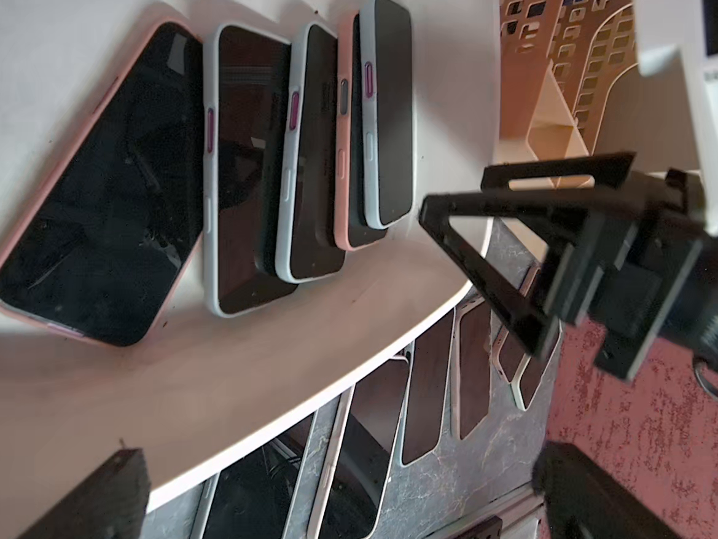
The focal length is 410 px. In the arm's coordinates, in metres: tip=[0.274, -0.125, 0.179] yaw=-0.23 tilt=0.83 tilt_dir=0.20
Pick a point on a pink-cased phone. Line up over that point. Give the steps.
Pink-cased phone: at (175, 18)
Where the gripper would land: (124, 305)
Offset right in the image ~ 0.035 m
Offset up in the image ~ 0.133 m
Image right, in the arm's axes = (cos(yaw), sin(yaw)) = (cos(-0.23), sin(-0.23)) = (0.974, -0.228)
Image up, in the arm's axes = (-sin(yaw), cos(yaw)) = (0.228, 0.974)
Move = offset right * image right + offset up * image up = 0.035 * (0.974, -0.228) + 0.133 * (0.228, 0.974) = (0.064, 0.122) m
Target = tip + move = (0.274, -0.125) + (0.064, 0.122) = (0.338, -0.003) m
Length of the move = sqrt(0.064**2 + 0.122**2) = 0.138 m
Lined up before moving (within 0.02 m)? 0.138 >= 0.02, so no
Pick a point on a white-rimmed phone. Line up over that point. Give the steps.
White-rimmed phone: at (310, 256)
Where the gripper would land: (124, 305)
Offset right in the image ~ 0.109 m
Offset up in the image ~ 0.008 m
Image right, in the arm's axes = (cos(yaw), sin(yaw)) = (cos(-0.23), sin(-0.23)) = (0.974, -0.228)
Image up, in the arm's axes = (-sin(yaw), cos(yaw)) = (0.228, 0.974)
Move = offset right * image right + offset up * image up = 0.109 * (0.974, -0.228) + 0.008 * (0.228, 0.974) = (0.108, -0.017) m
Target = tip + move = (0.274, -0.125) + (0.108, -0.017) = (0.382, -0.142) m
Length of the move = sqrt(0.108**2 + (-0.017)**2) = 0.109 m
Lined up before moving (within 0.02 m)? 0.109 >= 0.02, so no
